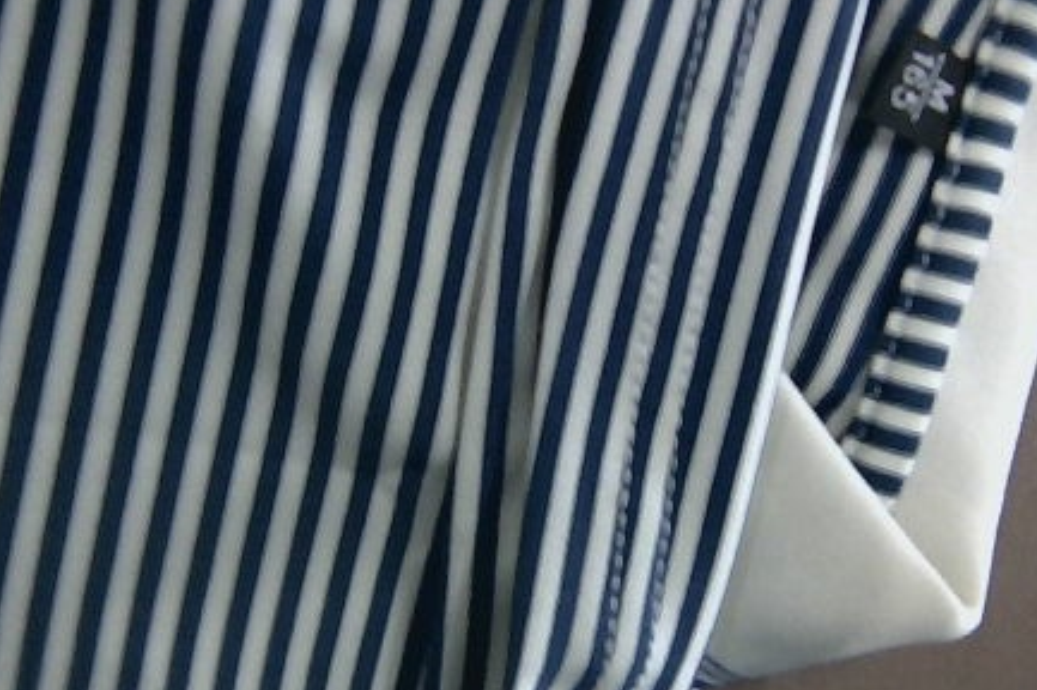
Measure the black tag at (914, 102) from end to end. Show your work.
Physical size: about 1.4 cm
Opposite edges: (898, 135), (942, 47)
Apparent size = sqrt((942 - 898)^2 + (135 - 47)^2) = 98 px
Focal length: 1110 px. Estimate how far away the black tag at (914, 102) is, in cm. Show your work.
Distance from the camera = focal length * physical size / apparent size = 1110 * 1.4 / 98 = 15.9 cm
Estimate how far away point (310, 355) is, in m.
0.143
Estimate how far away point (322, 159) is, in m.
0.138
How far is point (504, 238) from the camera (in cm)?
14.3
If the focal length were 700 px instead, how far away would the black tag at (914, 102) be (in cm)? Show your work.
Distance from the camera = focal length * physical size / apparent size = 700 * 1.4 / 98 = 10.0 cm
